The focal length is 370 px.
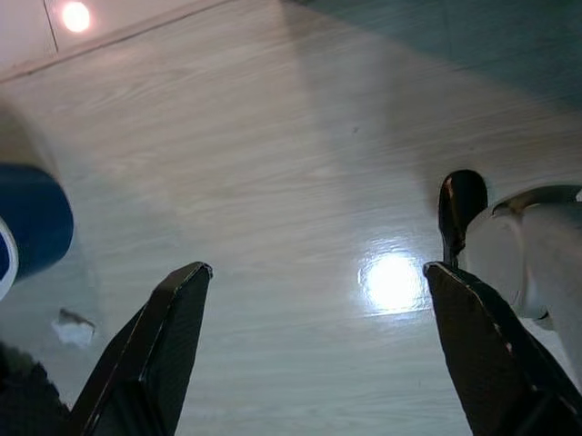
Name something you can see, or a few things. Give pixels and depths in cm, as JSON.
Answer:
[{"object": "small white scrap", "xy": [70, 326], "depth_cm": 76.4}]

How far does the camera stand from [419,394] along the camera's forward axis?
0.667m

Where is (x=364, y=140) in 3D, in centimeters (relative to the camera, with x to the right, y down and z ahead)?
(11.6, -12.5, 60.8)

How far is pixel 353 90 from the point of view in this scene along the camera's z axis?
60.1cm

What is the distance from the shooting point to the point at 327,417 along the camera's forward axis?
2.307ft

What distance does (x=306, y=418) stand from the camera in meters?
0.711

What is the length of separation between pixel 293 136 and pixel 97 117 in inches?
14.42

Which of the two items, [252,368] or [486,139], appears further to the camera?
[252,368]

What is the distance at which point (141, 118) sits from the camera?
66.2 centimetres

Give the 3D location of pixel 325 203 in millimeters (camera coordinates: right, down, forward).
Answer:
(53, -21, 631)

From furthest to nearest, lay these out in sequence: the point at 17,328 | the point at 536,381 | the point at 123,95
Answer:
the point at 17,328 > the point at 123,95 > the point at 536,381

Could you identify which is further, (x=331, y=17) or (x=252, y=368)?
(x=252, y=368)

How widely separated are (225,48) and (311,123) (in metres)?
0.191

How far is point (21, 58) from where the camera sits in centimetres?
68.9

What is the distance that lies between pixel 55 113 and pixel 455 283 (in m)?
0.797

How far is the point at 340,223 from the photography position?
63.2cm

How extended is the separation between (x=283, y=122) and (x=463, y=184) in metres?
0.304

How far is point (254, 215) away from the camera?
2.139 feet
